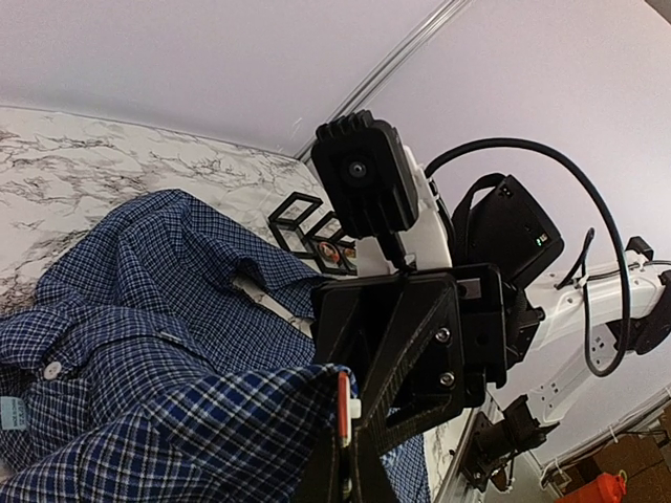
- To hold on to the white button at (52, 371) for as long as possible while panning, which way should the camera go, left or right?
a. right
b. left
- b
- Suppose the planner flips the frame vertically. Which side, right or left, holds the white button at (52, 371)?
a. left
b. right
- a
